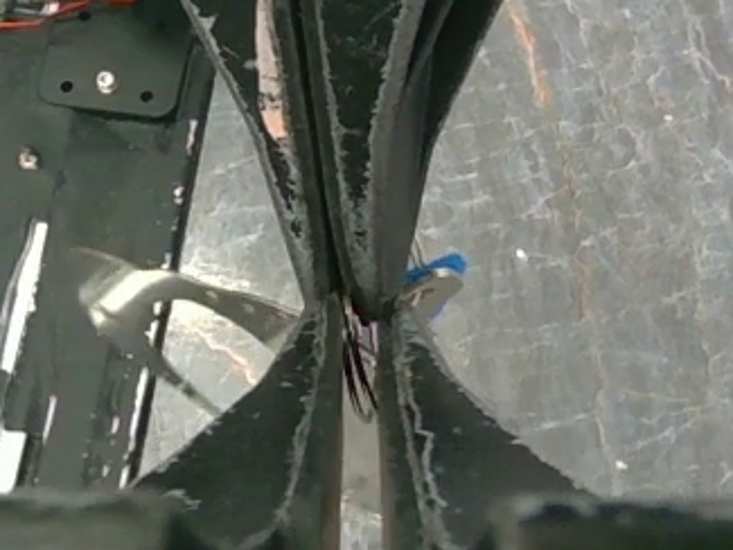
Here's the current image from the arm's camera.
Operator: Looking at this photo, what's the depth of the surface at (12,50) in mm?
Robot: 484 mm
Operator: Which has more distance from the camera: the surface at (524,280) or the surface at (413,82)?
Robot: the surface at (524,280)
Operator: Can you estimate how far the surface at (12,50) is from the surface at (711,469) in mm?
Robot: 390 mm
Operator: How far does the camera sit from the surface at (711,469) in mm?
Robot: 442 mm
